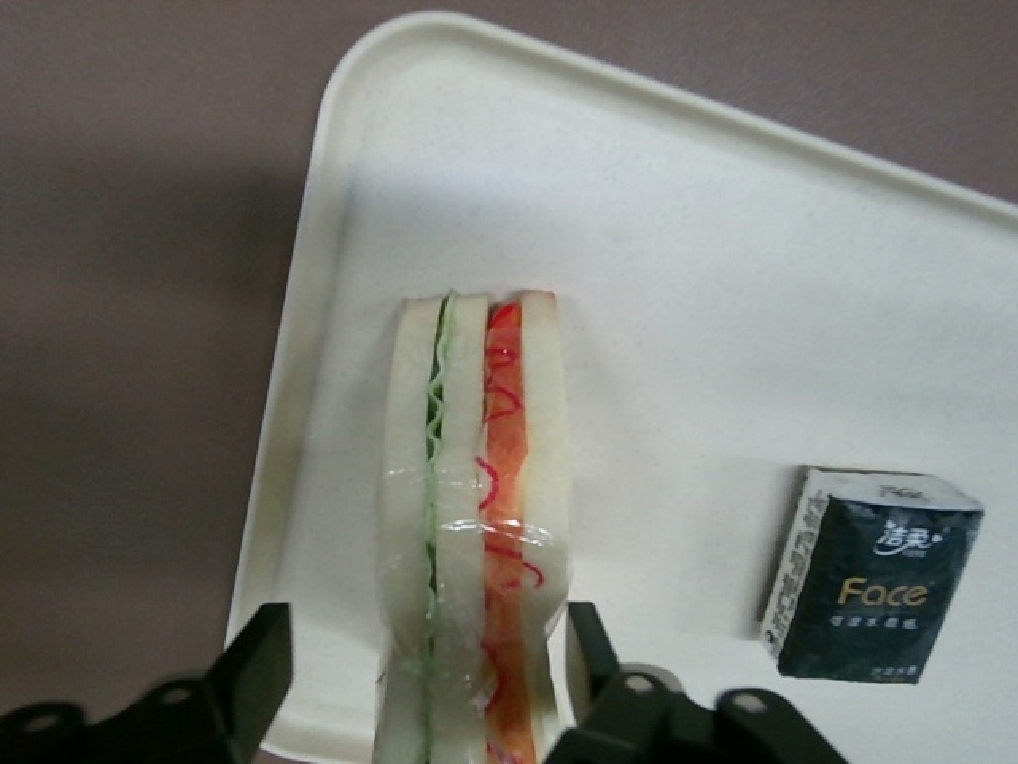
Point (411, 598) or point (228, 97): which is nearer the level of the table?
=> Point (228, 97)
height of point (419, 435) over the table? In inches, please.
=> 2.3 inches
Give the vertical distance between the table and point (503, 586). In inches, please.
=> 3.1 inches
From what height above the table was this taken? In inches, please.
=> 7.9 inches
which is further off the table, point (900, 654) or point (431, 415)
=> Point (431, 415)
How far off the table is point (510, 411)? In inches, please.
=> 2.2 inches
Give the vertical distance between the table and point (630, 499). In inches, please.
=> 0.0 inches
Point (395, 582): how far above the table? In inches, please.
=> 3.0 inches
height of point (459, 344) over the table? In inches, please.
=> 1.6 inches
